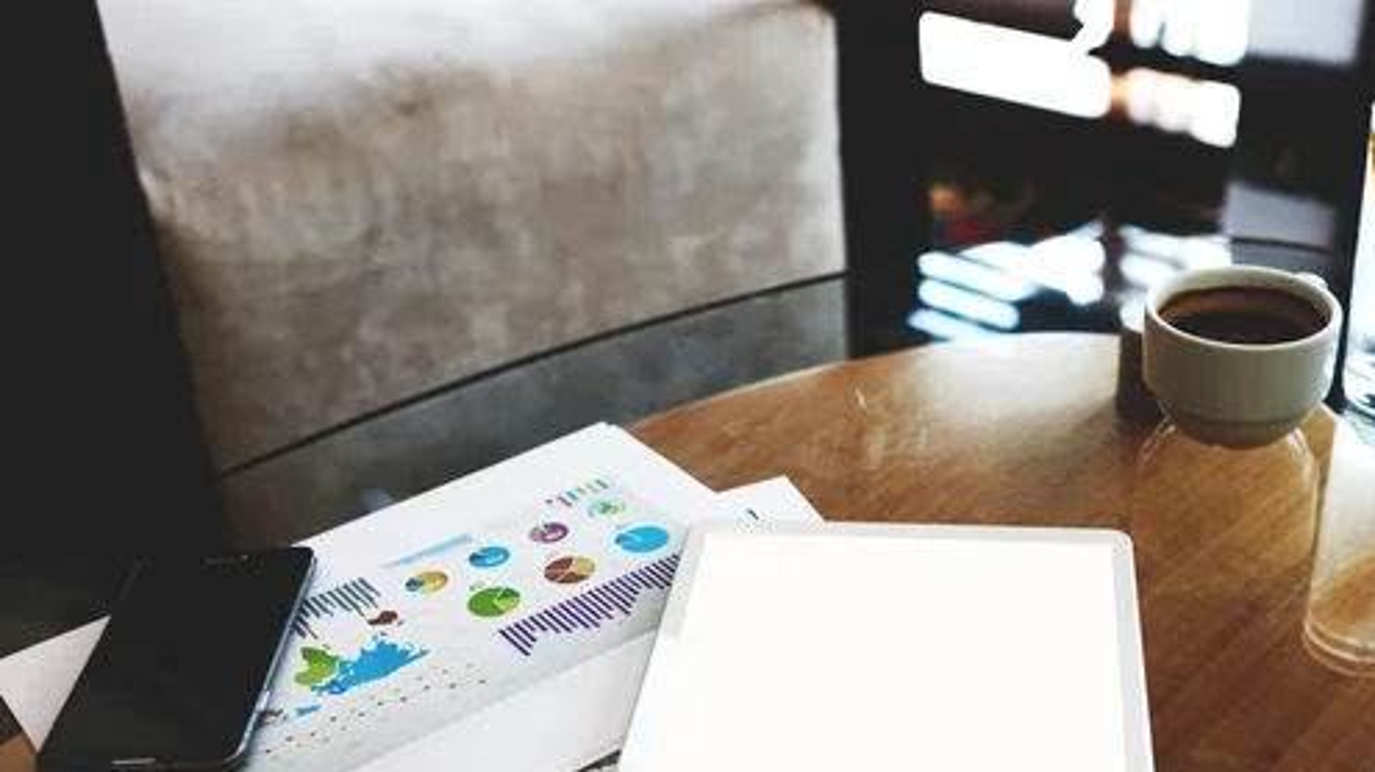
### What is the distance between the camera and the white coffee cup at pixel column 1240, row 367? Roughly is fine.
Estimated at 960 mm.

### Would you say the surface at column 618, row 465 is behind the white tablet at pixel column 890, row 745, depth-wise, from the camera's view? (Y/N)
Y

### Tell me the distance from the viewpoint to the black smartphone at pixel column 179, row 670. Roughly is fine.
The depth is 900 mm.

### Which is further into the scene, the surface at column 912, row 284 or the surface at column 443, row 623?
The surface at column 912, row 284 is farther.

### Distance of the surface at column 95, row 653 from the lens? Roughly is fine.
Roughly 910 mm from the viewpoint.

